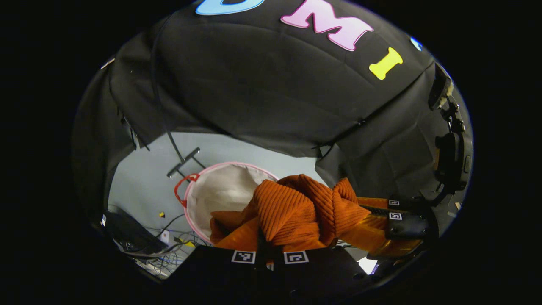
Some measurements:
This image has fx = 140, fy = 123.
Camera distance of the surface at [246, 72]? (in inches) Digits only.
=> 18.4
Tell me the distance between the surface at [246, 72] and the surface at [346, 224]. (in inches) Digits only.
=> 24.2
Is the surface at [318, 226] in front of the surface at [326, 107], as seen from the camera? Yes or no?
=> Yes
